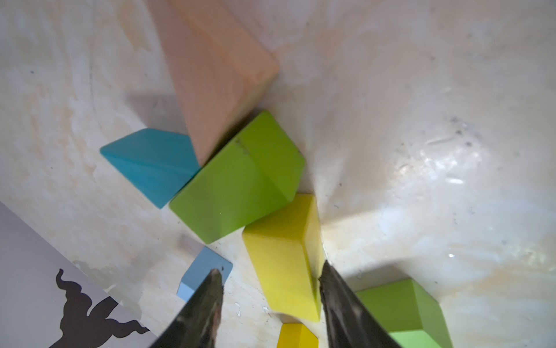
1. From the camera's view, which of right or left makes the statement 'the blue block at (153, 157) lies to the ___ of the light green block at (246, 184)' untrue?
right
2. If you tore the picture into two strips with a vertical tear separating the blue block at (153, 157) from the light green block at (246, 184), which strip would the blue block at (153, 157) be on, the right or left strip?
left
